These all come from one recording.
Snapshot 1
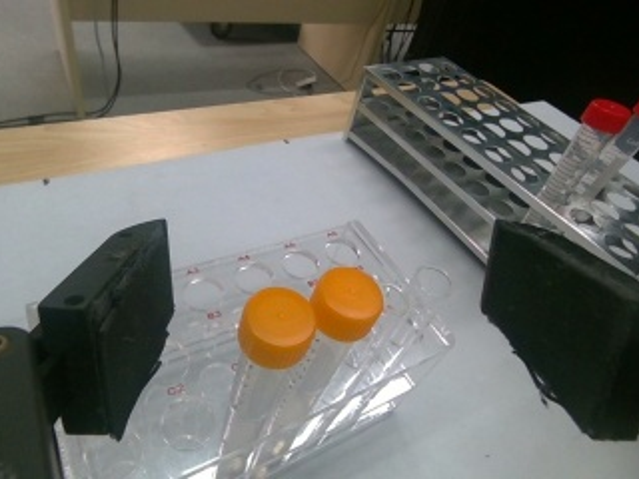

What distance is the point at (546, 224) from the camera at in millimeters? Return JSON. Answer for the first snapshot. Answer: {"result_mm": 291}
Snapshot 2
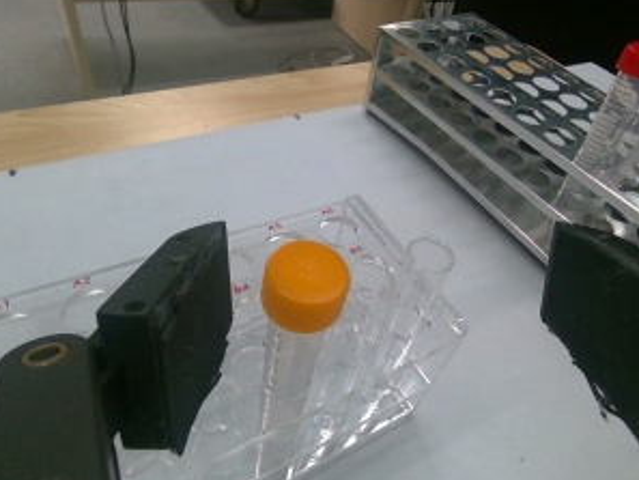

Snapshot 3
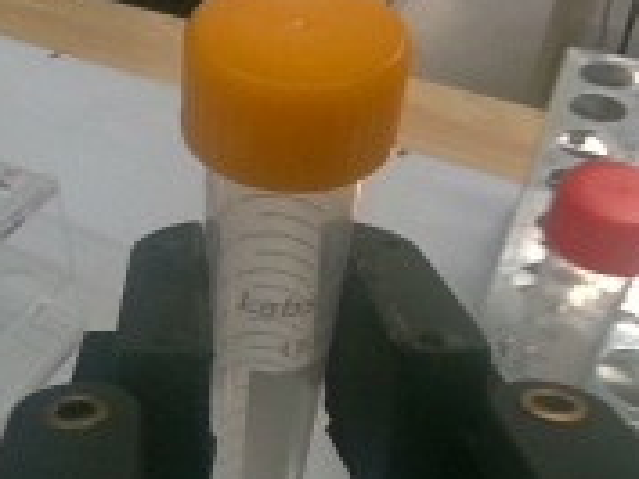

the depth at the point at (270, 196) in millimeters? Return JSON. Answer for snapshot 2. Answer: {"result_mm": 309}
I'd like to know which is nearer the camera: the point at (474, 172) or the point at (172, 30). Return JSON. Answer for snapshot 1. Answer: {"result": "point at (474, 172)"}
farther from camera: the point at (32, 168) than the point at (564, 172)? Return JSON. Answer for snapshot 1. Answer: {"result": true}
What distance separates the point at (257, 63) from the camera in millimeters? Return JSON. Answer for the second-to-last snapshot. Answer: {"result_mm": 1909}
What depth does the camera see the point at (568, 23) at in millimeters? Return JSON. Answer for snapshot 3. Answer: {"result_mm": 1559}
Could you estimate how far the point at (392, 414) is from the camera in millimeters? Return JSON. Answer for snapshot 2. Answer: {"result_mm": 212}
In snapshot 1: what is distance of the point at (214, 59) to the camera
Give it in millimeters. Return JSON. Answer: {"result_mm": 2019}
